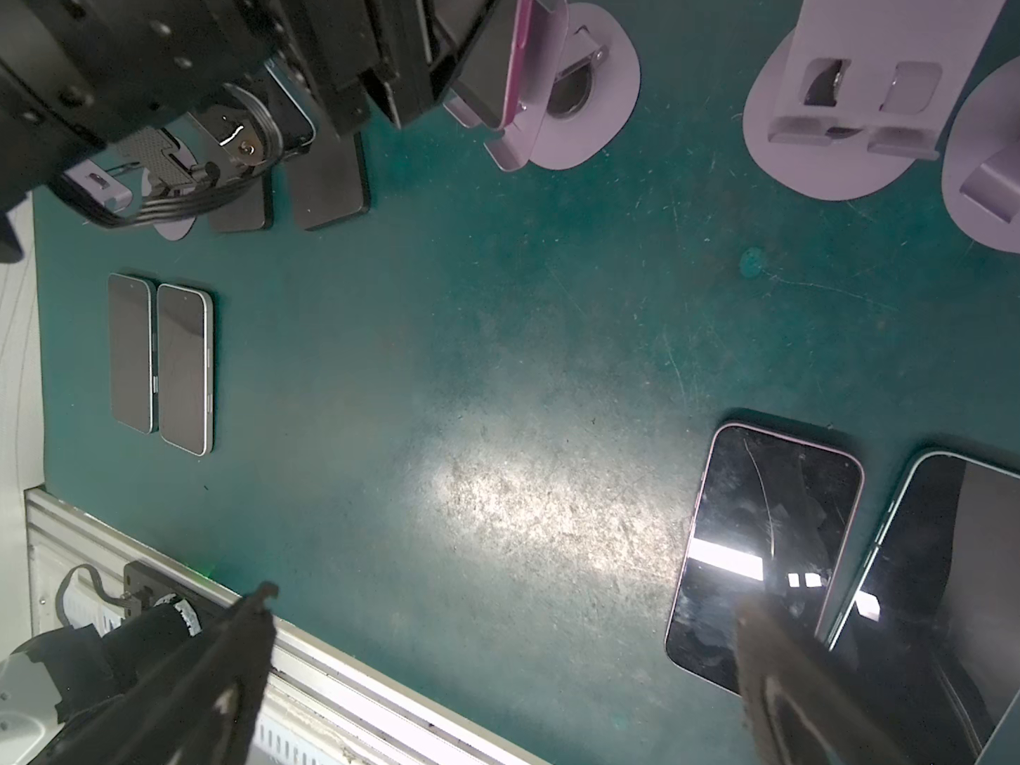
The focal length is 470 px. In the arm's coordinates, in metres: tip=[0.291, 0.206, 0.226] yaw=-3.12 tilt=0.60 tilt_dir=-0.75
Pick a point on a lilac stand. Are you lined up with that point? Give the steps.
Lilac stand: pixel (607, 53)
Spot straight below the gripper: (650, 417)
Gap right in the image ≈ -0.027 m
Gap up in the image ≈ 0.198 m
Image right, in the arm's axes = (cos(yaw), sin(yaw)) = (cos(-3.12), sin(-3.12)) = (-1.000, -0.022)
Image up, in the arm's axes = (-sin(yaw), cos(yaw)) = (0.022, -1.000)
Move = gap right * image right + gap up * image up = -0.027 * (-1.000, -0.022) + 0.198 * (0.022, -1.000) = (0.031, -0.197) m
New position = tip + move = (0.291, 0.206) + (0.031, -0.197) = (0.322, 0.009) m
Length of the move = sqrt(0.031^2 + (-0.197)^2) = 0.199 m
Lined up (within 0.02 m)? 0.199 >= 0.02, so no
